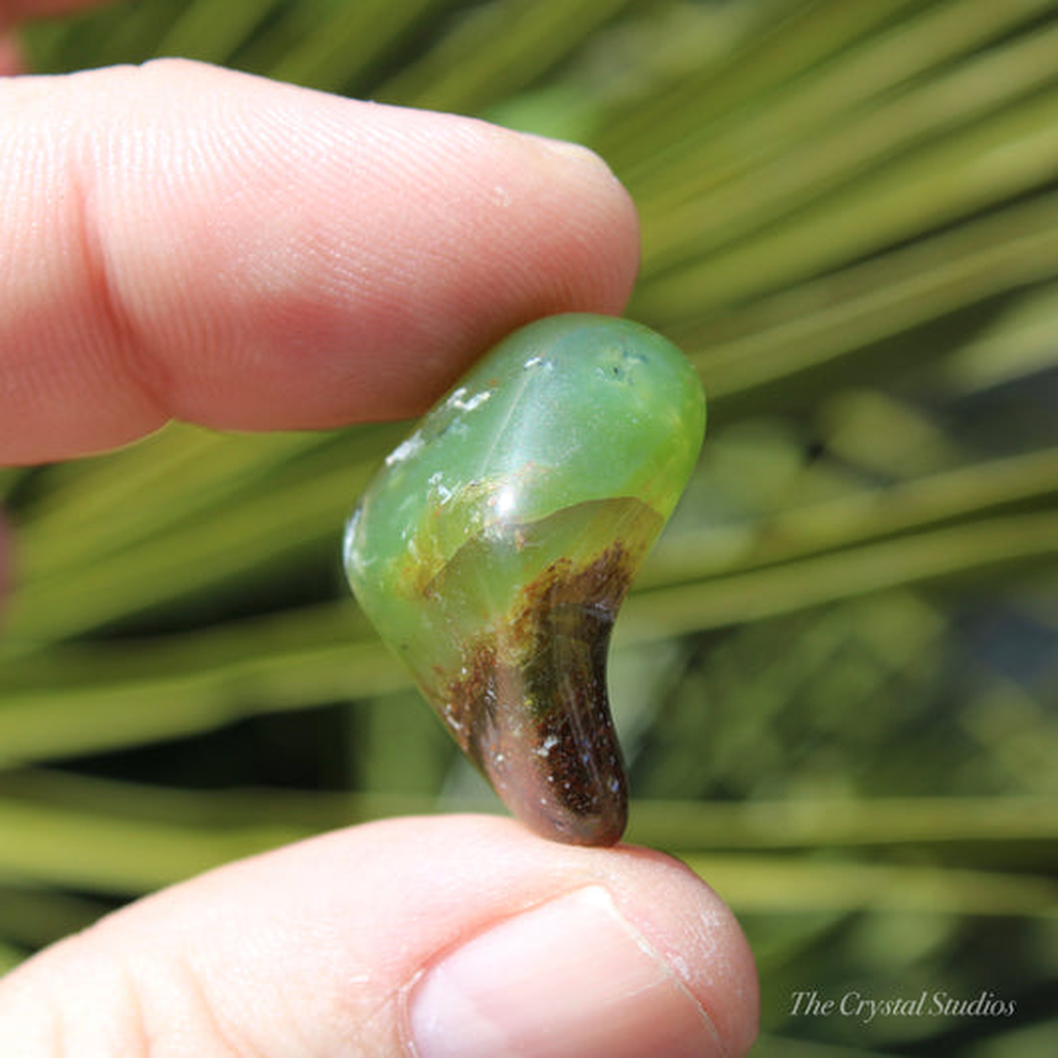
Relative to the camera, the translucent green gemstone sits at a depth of 8.4 cm.
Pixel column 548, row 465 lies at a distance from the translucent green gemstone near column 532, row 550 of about 0.4 cm.
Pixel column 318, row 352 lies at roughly 9.6 cm from the camera.
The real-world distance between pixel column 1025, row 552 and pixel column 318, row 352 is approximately 4.2 cm.
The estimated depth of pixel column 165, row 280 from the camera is 9.4 cm.
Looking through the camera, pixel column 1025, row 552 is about 10.1 cm away.
